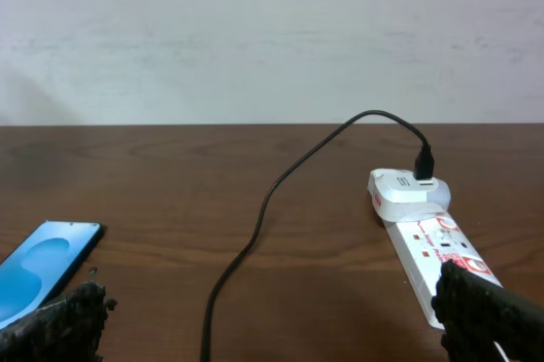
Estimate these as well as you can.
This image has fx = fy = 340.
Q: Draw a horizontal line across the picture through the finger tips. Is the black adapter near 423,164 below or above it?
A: The black adapter near 423,164 appears above the finger tips in the picture.
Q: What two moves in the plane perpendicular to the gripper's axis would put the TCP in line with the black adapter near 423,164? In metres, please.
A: Aligning the claw with the black adapter near 423,164 in the tool frame takes 0.159 metres to the right and 0.045 metres down.
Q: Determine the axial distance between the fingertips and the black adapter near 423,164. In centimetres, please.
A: Projected onto the approach axis, the distance from the fingertips to the black adapter near 423,164 comes to 23.0 centimetres.
